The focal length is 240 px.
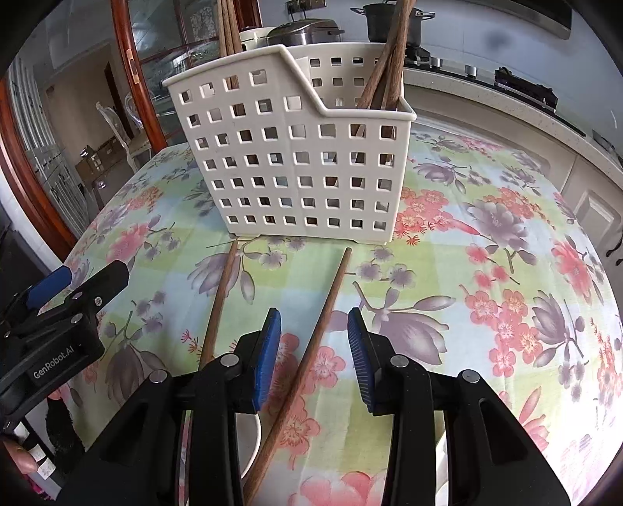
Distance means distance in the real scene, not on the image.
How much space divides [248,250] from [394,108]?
0.520 ft

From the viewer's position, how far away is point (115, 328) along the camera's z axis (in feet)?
0.518

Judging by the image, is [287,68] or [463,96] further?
[463,96]

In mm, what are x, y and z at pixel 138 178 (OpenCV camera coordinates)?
(-342, -154, 362)

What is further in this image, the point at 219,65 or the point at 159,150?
the point at 159,150

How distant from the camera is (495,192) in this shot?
0.738ft

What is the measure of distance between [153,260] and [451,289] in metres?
0.270

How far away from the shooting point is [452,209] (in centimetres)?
20.9

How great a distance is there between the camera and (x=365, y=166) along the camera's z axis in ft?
0.436

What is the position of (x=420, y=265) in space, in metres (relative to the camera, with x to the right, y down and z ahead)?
(0.082, 0.006, 0.171)

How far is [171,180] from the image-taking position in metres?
0.320

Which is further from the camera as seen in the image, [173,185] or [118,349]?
[173,185]

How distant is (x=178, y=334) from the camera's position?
0.502ft

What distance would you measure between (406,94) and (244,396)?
2.117 ft

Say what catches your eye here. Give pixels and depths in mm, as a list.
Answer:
- matt cream plastic basket [296, 156]: 137 mm
- floral tablecloth [487, 292]: 148 mm

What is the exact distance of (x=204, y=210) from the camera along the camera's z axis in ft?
0.810

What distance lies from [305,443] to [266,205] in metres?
0.162

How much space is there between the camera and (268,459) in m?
0.095
